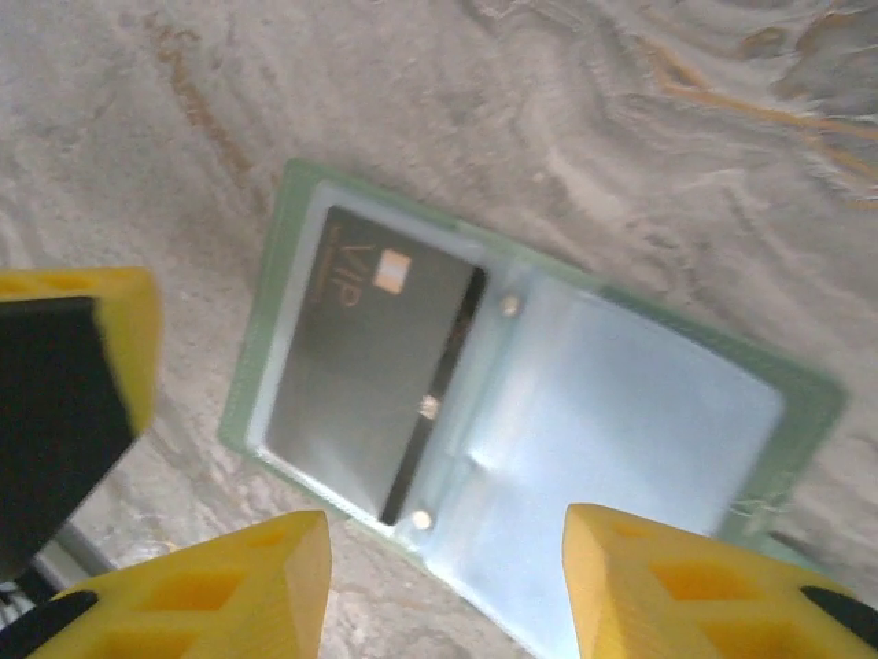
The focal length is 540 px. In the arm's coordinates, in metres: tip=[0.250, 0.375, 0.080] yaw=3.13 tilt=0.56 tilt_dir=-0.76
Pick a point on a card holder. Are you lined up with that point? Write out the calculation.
Card holder: pixel (631, 427)
Going straight down, the gripper lands at: (536, 443)
Offset right in the picture ~ 0.025 m
Offset up in the picture ~ 0.006 m
Picture right, in the arm's axes = (cos(yaw), sin(yaw)) = (cos(3.13), sin(3.13)) = (-1.000, 0.012)
Picture up, in the arm's axes = (-sin(yaw), cos(yaw)) = (-0.012, -1.000)
Move = offset right * picture right + offset up * picture up = 0.025 * (-1.000, 0.012) + 0.006 * (-0.012, -1.000) = (-0.025, -0.006) m
Goal = tip + move = (0.250, 0.375) + (-0.025, -0.006) = (0.225, 0.369) m
Distance to move = sqrt((-0.025)**2 + (-0.006)**2) = 0.026 m
Lined up (within 0.02 m)? 0.026 >= 0.02, so no
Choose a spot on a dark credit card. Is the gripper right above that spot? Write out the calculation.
Dark credit card: pixel (364, 363)
Going straight down, the gripper lands at: (536, 443)
Offset right in the picture ~ -0.050 m
Offset up in the picture ~ 0.021 m
Picture right, in the arm's axes = (cos(yaw), sin(yaw)) = (cos(3.13), sin(3.13)) = (-1.000, 0.012)
Picture up, in the arm's axes = (-sin(yaw), cos(yaw)) = (-0.012, -1.000)
Move = offset right * picture right + offset up * picture up = -0.050 * (-1.000, 0.012) + 0.021 * (-0.012, -1.000) = (0.050, -0.022) m
Goal = tip + move = (0.250, 0.375) + (0.050, -0.022) = (0.300, 0.353) m
Distance to move = sqrt(0.050**2 + (-0.022)**2) = 0.055 m
Lined up (within 0.02 m)? 0.055 >= 0.02, so no
